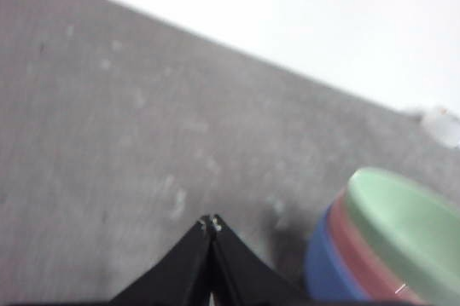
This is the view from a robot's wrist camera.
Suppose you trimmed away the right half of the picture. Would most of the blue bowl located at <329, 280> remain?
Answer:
No.
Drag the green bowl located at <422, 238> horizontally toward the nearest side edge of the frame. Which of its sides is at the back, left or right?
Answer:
Left.
